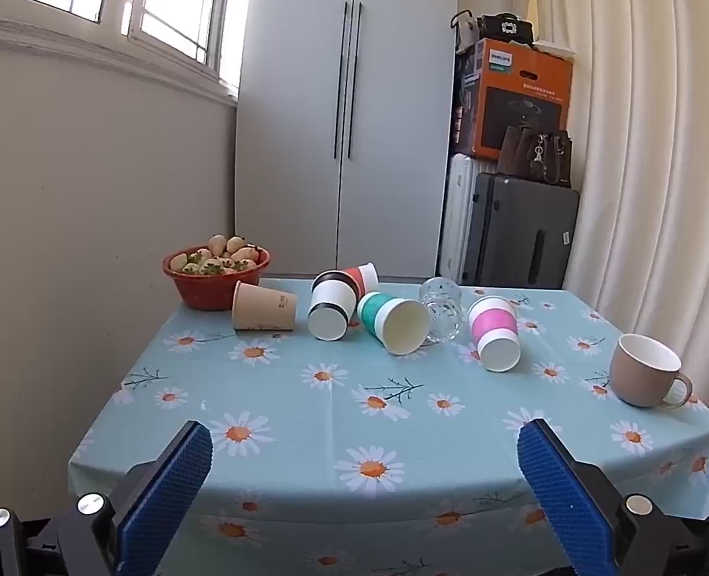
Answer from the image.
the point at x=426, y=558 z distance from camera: 32 centimeters.
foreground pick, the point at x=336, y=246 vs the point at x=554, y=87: The point at x=554, y=87.
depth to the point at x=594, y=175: 121 centimeters.
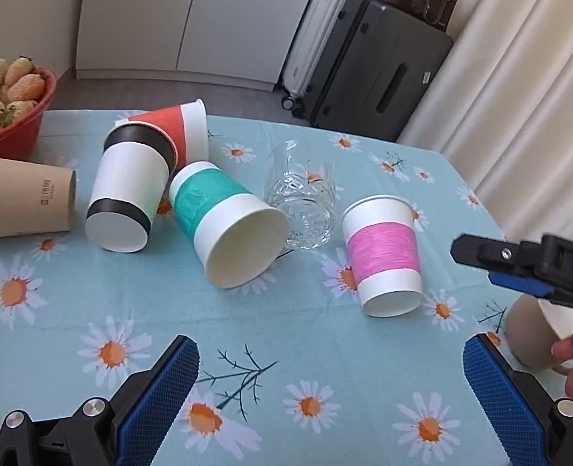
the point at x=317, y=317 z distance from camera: 27 centimeters.
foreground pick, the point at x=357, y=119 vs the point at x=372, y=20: The point at x=372, y=20.
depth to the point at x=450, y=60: 102 centimeters.
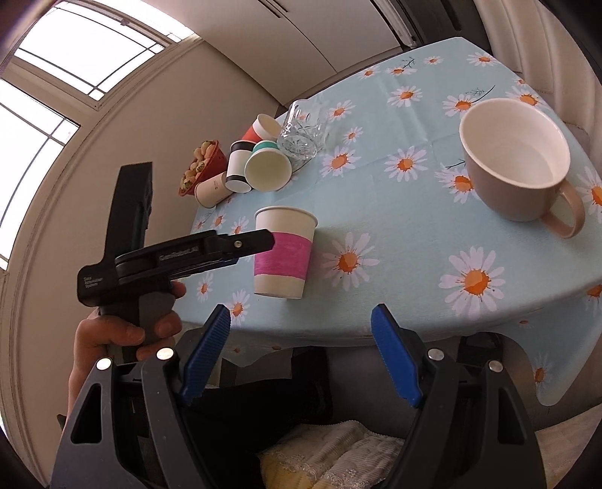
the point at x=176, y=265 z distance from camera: 13 centimeters.
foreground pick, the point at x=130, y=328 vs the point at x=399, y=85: The point at x=130, y=328.
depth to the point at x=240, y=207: 45 centimeters.
